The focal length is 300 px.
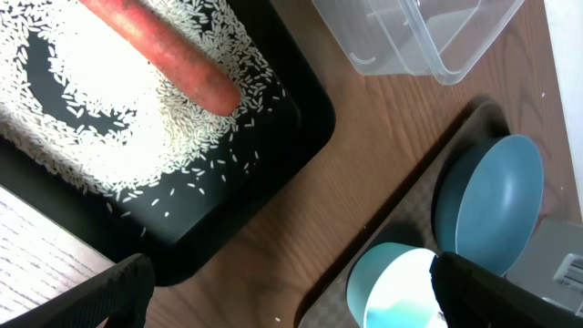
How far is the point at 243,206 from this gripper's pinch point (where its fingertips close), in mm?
142

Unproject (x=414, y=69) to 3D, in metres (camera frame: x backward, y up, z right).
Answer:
(-0.229, 0.074, 0.093)

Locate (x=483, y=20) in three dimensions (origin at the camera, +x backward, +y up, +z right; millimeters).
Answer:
(-247, 122, 159)

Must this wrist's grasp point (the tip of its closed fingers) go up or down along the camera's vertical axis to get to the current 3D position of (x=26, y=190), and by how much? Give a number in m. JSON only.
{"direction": "up", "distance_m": 0.019}

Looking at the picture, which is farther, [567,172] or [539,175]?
[567,172]

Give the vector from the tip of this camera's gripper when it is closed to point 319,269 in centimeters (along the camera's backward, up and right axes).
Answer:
(-22.0, -7.8, 2.8)

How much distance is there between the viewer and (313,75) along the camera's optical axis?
0.740 feet

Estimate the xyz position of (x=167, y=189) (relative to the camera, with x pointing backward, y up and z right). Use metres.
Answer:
(-0.224, -0.019, -0.096)

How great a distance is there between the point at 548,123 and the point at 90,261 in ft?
2.213

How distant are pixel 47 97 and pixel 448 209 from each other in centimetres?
38.6

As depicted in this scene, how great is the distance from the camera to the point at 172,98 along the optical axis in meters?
0.213

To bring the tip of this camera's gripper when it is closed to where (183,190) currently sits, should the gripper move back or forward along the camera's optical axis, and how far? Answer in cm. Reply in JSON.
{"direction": "forward", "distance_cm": 13.5}

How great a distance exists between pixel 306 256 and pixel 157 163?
0.172 meters

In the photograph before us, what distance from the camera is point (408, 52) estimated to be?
217 mm

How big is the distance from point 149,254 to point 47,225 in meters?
0.068

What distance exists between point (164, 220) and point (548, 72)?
1.986ft

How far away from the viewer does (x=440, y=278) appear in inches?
3.64

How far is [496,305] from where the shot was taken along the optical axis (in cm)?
6.8

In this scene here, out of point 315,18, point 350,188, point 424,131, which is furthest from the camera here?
point 424,131

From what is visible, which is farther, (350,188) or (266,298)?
(350,188)

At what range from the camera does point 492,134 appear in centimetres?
40.8

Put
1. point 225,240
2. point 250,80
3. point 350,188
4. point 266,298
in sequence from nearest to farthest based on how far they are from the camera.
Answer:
point 225,240
point 250,80
point 266,298
point 350,188

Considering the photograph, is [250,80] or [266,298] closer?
[250,80]

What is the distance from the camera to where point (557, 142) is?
534 mm

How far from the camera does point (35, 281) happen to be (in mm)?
198

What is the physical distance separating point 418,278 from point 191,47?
34.9 cm

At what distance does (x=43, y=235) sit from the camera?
0.642 ft
